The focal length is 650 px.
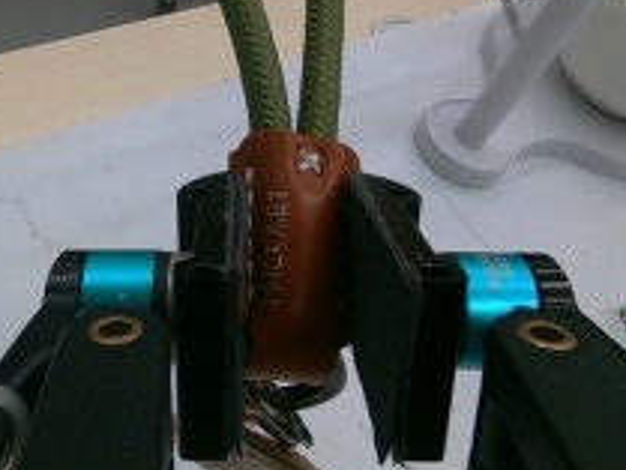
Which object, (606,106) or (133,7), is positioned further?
(133,7)

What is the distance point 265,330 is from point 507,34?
0.424 meters

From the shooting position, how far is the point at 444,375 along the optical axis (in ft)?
0.268

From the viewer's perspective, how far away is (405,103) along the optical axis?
1.368ft

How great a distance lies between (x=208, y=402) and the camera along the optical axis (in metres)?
0.081

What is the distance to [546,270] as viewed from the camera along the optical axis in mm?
88

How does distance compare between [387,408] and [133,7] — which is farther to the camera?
[133,7]

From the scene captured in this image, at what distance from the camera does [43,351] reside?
0.073m

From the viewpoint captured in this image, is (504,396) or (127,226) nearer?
(504,396)

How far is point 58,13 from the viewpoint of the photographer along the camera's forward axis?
1.245 m

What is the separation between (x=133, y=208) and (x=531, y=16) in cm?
31.8

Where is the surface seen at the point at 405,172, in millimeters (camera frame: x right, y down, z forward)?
(52, -37, 386)

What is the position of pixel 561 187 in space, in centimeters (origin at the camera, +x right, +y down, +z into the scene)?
(15.0, -3.0, 41.9)

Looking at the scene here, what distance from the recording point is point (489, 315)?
0.272 feet

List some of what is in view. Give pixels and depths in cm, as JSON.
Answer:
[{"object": "brown keychain", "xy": [286, 267], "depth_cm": 10.3}]

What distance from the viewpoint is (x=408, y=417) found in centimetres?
8.3

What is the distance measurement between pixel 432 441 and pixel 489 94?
31.2 cm

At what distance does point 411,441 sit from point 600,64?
0.386 meters
